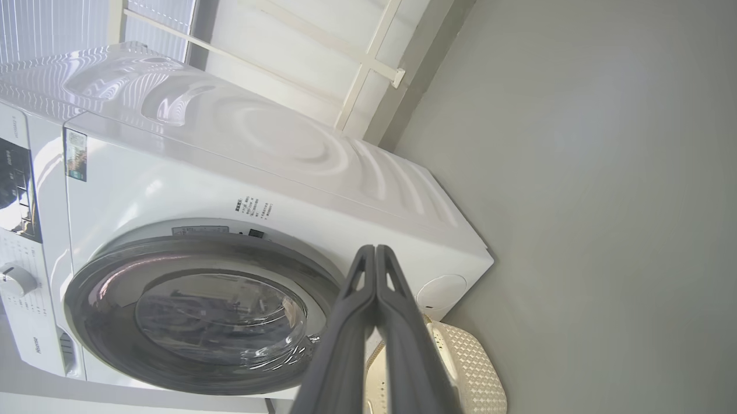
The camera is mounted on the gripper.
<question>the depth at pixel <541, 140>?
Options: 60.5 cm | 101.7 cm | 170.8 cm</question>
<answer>60.5 cm</answer>
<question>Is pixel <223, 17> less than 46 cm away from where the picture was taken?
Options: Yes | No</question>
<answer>No</answer>
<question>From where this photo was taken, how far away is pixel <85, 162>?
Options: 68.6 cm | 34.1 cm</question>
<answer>34.1 cm</answer>
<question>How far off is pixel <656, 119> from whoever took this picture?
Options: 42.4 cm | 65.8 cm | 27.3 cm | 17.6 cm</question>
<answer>42.4 cm</answer>
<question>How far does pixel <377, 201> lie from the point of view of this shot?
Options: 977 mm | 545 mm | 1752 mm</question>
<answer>545 mm</answer>
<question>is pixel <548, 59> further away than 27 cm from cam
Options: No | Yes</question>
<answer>Yes</answer>
